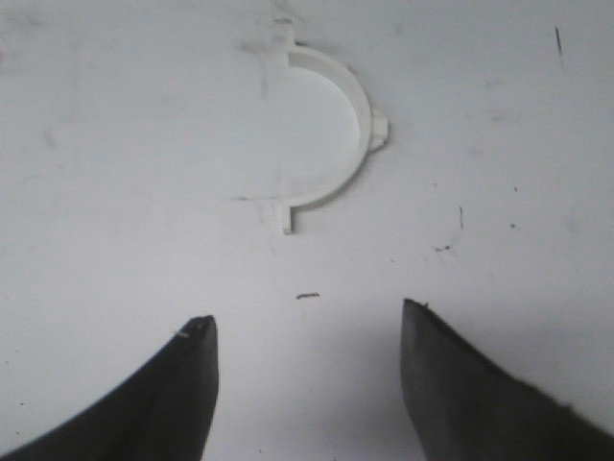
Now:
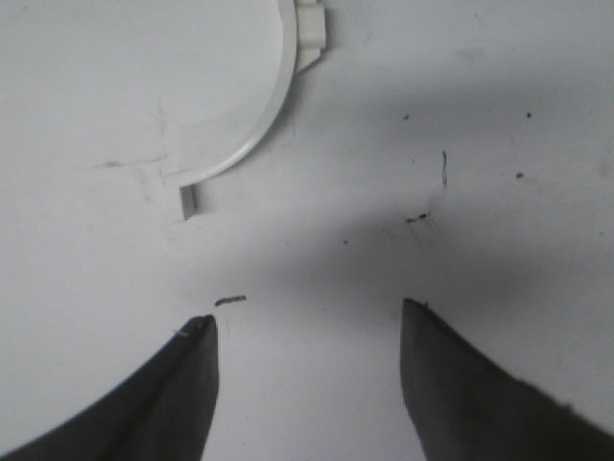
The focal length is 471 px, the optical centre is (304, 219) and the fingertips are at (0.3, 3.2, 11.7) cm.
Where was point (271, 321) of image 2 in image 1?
[336, 314]
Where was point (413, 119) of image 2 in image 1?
[440, 186]
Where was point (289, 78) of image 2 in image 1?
[363, 153]
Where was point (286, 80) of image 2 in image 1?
[361, 153]
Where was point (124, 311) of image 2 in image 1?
[232, 297]
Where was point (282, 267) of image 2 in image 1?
[347, 275]
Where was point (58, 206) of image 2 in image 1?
[200, 222]
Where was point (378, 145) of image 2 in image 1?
[416, 200]
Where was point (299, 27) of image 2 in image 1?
[372, 126]
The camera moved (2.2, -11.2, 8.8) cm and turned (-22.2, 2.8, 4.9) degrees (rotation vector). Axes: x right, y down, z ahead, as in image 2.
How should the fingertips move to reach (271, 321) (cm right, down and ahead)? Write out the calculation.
Same point in image 1: (336, 314)
Lens distortion: small
Corrected for the turn = (336, 314) rotated by (22.2, -2.8, -4.9) degrees = (313, 127)
Disparity in y = 127 - 321 = -194 px
Pixels from centre = 127 - 219 = -92 px
Depth = (focal length * move down - pixels from centre * move ahead) / disparity = (471 * (-11.2) - (-92) * 8.8) / (-194) = (-5275.2 - (-809.6)) / (-194) = -4465.6 / (-194) = 23.0 cm
Right of the camera = (x - centre x) * depth / focal length = (271 - 304) * 23.0 / 471 = -1.6 cm
Down from the camera = (y - centre y) * depth / focal length = (321 - 219) * 23.0 / 471 = 5.0 cm
Offset = (right, down, depth) - fingertips = (-1.6, 5.0, 23.0) - (0.3, 3.2, 11.7) = (-1.9, 1.8, 11.3) cm
Between the fingers? no
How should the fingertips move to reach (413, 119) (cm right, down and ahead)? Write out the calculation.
Same point in image 1: (440, 186)
Lens distortion: small
Corrected for the turn = (440, 186) rotated by (22.2, -2.8, -4.9) degrees = (417, -23)
Disparity in y = -23 - 119 = -142 px
Pixels from centre = -23 - 219 = -242 px
Depth = (focal length * move down - pixels from centre * move ahead) / disparity = (471 * (-11.2) - (-242) * 8.8) / (-142) = (-5275.2 - (-2129.6)) / (-142) = -3145.6 / (-142) = 22.2 cm
Right of the camera = (x - centre x) * depth / focal length = (413 - 304) * 22.2 / 471 = 5.1 cm
Down from the camera = (y - centre y) * depth / focal length = (119 - 219) * 22.2 / 471 = -4.7 cm
Offset = (right, down, depth) - fingertips = (5.1, -4.7, 22.2) - (0.3, 3.2, 11.7) = (4.8, -7.9, 10.5) cm
Between the fingers? no
